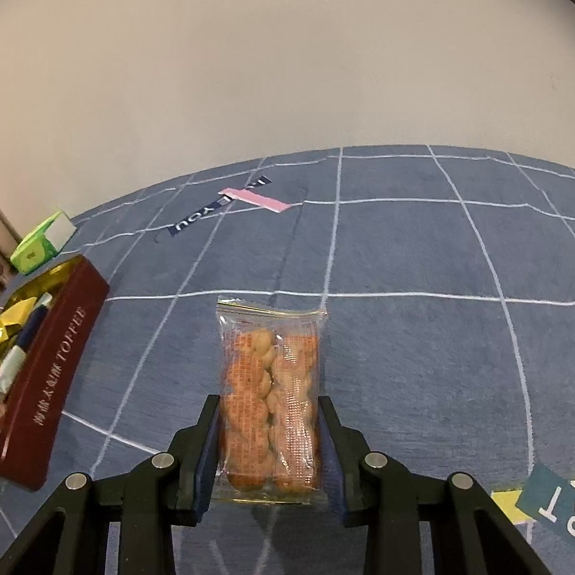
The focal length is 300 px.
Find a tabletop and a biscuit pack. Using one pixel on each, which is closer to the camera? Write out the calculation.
Tabletop: pixel (414, 270), depth ≈ 18.6 cm
Biscuit pack: pixel (272, 400), depth ≈ 11.1 cm
Compare the depths: 11.1 < 18.6
Closer: biscuit pack
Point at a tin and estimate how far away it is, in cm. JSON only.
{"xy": [57, 377], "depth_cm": 20.4}
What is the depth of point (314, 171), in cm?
32.4
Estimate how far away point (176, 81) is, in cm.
32.6
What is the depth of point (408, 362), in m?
0.147
